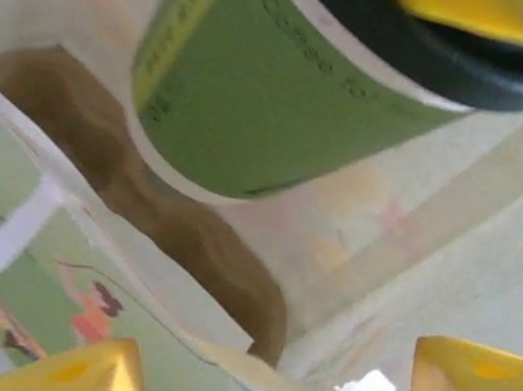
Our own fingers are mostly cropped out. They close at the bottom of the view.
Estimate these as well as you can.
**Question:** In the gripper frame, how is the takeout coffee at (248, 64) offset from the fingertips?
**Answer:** 0.5 cm left, 2.9 cm up, 5.1 cm forward

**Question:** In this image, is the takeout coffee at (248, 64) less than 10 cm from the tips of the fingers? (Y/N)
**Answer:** Y

